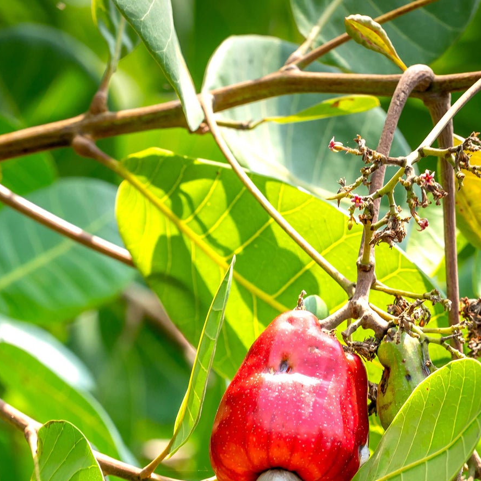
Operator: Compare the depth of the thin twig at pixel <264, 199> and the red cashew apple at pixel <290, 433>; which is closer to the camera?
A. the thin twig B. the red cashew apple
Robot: B
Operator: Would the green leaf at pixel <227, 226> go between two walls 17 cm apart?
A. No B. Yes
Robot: B
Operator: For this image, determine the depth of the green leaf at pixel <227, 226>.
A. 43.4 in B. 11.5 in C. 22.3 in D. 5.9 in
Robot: C
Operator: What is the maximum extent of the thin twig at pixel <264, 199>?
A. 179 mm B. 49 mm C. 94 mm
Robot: C
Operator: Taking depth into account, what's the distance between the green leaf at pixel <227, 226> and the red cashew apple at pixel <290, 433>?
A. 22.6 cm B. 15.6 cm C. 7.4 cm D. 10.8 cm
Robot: B
